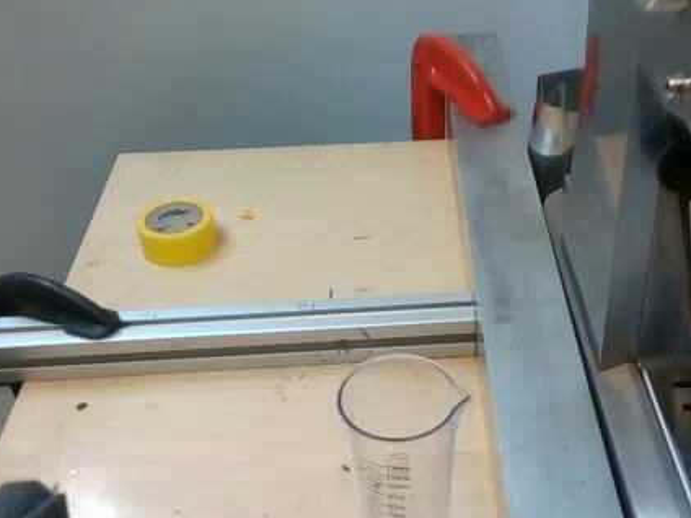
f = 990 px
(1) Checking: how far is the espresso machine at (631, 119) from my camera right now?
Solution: 17.4 in
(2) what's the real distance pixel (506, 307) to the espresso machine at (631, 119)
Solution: 6.1 in
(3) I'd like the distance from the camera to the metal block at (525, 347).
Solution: 21.0 in
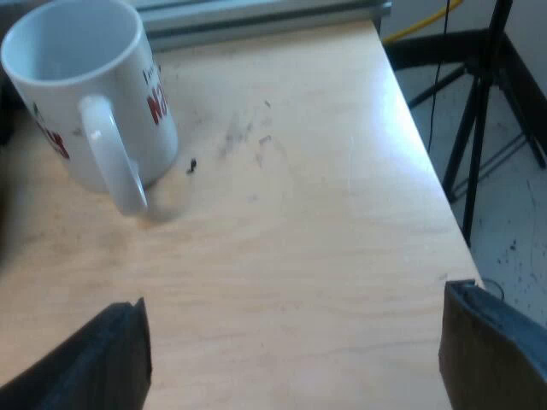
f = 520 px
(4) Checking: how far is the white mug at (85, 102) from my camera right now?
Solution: 11.5 in
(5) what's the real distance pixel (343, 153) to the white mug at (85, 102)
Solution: 6.8 in
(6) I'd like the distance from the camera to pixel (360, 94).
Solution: 15.9 in
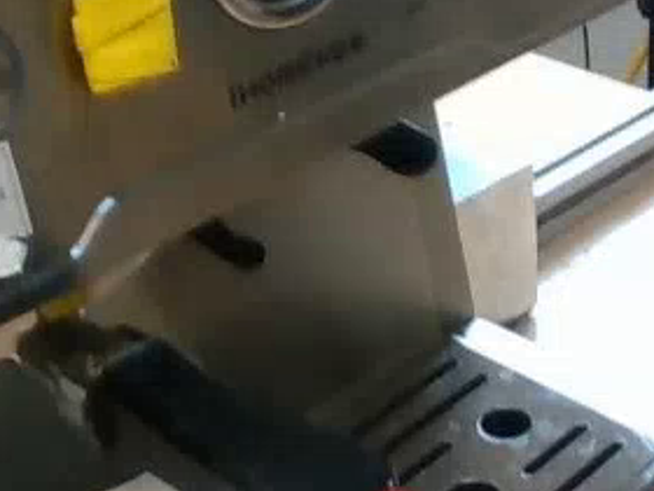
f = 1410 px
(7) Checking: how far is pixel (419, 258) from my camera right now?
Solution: 21.0 in
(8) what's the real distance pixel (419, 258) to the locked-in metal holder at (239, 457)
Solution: 10.2 in
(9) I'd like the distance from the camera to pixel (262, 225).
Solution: 18.3 in
